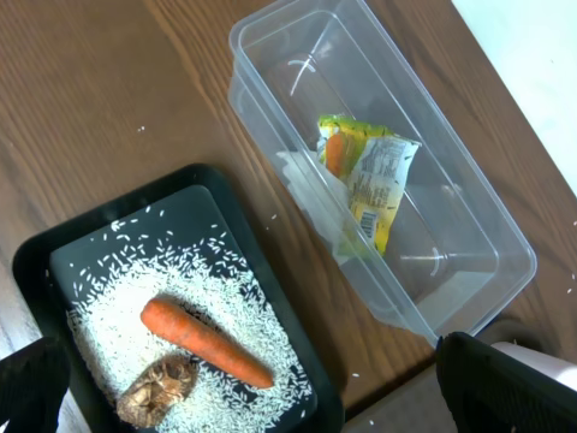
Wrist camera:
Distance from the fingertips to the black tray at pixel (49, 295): 12 in.
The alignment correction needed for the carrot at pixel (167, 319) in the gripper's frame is 3 in left and 6 in down.
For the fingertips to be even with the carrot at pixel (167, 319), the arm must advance 7 in.
